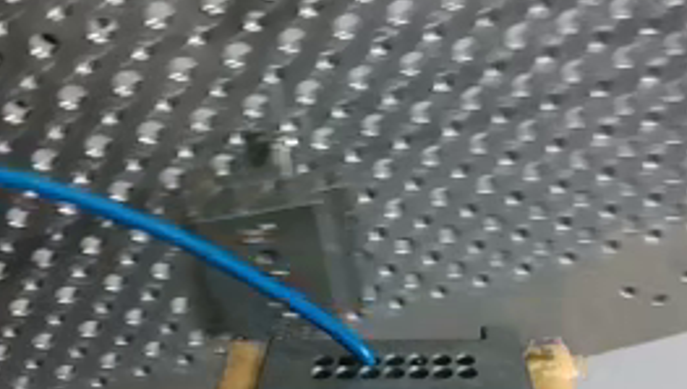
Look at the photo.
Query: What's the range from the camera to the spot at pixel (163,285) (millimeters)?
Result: About 326 mm from the camera.
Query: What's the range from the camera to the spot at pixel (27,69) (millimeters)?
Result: About 274 mm from the camera.
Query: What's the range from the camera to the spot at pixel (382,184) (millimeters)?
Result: About 312 mm from the camera.
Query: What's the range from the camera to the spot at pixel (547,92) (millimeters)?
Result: About 298 mm from the camera.
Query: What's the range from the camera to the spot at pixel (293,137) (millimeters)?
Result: About 297 mm from the camera.
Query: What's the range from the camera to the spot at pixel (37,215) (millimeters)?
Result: About 304 mm from the camera.
